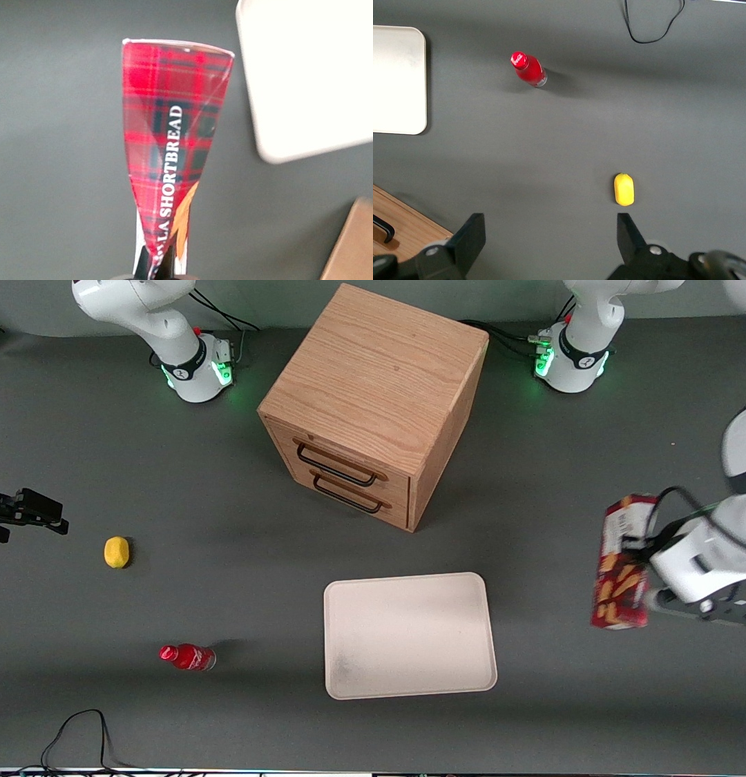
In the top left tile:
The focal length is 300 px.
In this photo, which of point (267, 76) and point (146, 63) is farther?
point (267, 76)

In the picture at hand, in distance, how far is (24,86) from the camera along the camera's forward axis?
0.449 metres

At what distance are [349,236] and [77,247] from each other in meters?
0.479

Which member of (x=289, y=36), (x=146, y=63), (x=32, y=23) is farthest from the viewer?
(x=289, y=36)

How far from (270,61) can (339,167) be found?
22.0 cm

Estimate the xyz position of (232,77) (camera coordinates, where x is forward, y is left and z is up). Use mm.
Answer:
(473, -71, 95)

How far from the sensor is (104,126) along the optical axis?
47.2 centimetres

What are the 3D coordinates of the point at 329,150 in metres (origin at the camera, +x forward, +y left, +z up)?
(0.512, -0.238, -0.018)

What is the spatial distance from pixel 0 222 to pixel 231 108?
0.428 metres

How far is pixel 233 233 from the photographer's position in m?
0.532

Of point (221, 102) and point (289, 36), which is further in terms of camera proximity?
point (289, 36)

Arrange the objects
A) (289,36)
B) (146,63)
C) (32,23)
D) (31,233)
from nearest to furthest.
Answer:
(146,63) → (32,23) → (289,36) → (31,233)

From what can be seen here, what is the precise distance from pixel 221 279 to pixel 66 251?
28.7cm

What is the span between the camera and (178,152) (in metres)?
0.113

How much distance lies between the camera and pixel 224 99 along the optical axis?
47.9cm

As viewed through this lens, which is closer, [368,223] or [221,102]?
[221,102]

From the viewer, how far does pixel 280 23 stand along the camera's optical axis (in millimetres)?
461

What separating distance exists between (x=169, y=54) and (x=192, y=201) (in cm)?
42.6

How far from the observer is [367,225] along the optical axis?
501 millimetres

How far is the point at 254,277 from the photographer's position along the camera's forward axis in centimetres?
55.7

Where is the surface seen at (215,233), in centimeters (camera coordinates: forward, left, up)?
(52.9, -5.2, -16.7)

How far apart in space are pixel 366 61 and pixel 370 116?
0.287 ft

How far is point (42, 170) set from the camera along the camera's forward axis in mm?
478
